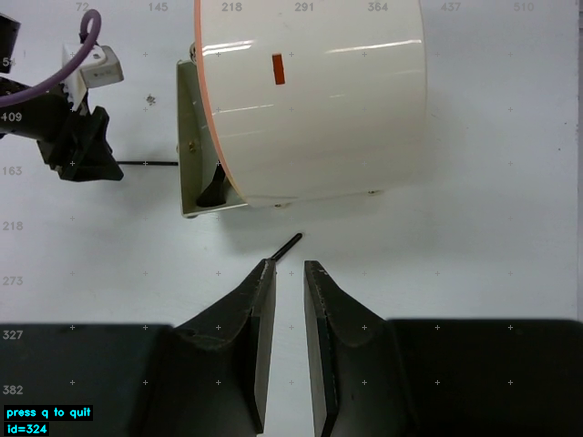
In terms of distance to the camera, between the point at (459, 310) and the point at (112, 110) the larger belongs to the point at (112, 110).
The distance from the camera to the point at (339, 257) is 0.459 metres.
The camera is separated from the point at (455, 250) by 0.439 metres.
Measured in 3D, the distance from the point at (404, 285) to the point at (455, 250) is 0.076 metres.
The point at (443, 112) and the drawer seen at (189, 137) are 0.345 metres apart.
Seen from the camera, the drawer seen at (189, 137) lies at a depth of 0.460 metres.
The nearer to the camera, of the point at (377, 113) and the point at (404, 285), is the point at (377, 113).
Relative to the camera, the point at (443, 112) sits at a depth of 0.492 metres.
